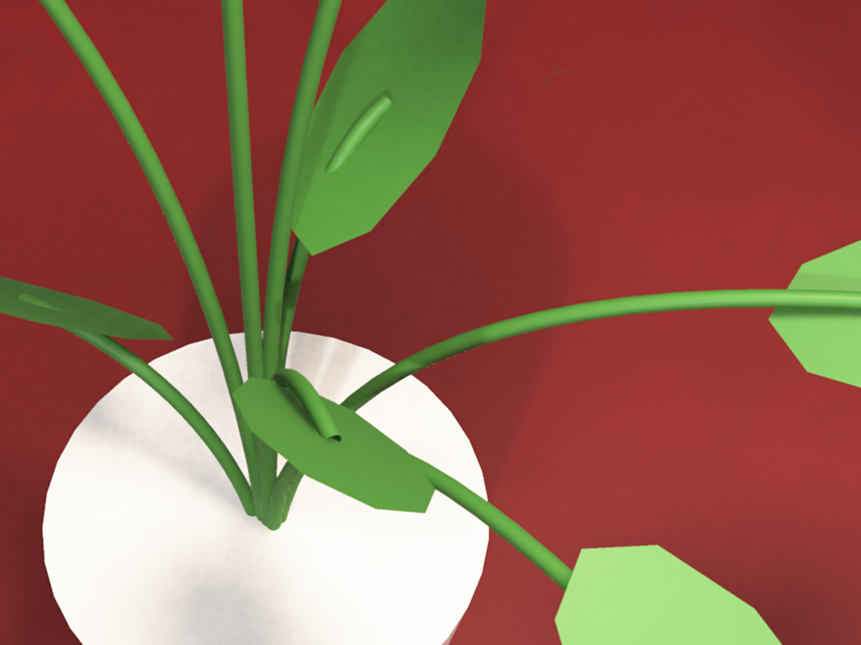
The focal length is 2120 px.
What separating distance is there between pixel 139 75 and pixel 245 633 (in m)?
0.30

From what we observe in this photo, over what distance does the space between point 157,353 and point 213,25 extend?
0.14m

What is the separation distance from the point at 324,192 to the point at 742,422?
0.898 ft

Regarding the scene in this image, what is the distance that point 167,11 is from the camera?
2.594 feet

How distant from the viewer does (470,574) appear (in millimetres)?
548

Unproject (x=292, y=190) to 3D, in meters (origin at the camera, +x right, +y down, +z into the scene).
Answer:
(-0.029, -0.027, 0.440)

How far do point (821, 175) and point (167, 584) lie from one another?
0.32 metres

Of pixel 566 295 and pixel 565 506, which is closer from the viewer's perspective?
pixel 565 506

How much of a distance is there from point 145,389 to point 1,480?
4.86 inches

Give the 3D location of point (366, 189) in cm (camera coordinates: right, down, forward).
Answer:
(-1.4, -2.9, 45.7)

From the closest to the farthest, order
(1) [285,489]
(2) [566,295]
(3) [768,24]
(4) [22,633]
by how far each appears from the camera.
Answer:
(1) [285,489]
(4) [22,633]
(2) [566,295]
(3) [768,24]

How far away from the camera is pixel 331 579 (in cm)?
54.6

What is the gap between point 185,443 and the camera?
56.8cm

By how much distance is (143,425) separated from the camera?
57.0 centimetres

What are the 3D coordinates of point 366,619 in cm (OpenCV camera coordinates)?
(-1.6, 7.6, 54.0)

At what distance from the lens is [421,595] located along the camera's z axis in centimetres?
54.4

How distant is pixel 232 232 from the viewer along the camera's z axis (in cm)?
73.5

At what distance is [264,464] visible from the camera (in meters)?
0.52

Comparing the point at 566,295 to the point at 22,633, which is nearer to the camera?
the point at 22,633

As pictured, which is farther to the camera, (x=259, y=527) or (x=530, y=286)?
(x=530, y=286)

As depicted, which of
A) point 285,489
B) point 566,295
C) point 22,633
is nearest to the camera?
point 285,489

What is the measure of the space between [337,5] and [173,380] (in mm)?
203

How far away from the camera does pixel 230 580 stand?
54.5 cm
